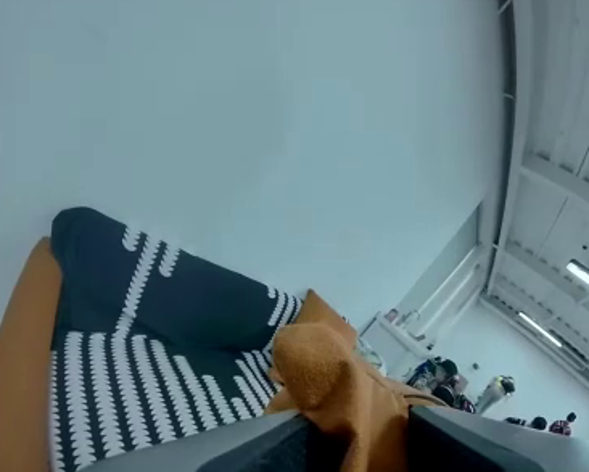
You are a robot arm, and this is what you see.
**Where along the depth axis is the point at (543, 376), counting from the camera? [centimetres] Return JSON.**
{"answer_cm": 250.9}

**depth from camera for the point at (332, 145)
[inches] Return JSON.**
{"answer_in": 37.4}

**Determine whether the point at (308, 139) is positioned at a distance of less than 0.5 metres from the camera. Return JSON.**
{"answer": false}

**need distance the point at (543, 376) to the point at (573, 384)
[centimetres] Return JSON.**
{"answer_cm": 69.0}

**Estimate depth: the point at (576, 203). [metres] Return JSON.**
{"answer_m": 1.288}

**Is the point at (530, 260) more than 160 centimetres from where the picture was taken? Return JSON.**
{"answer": true}

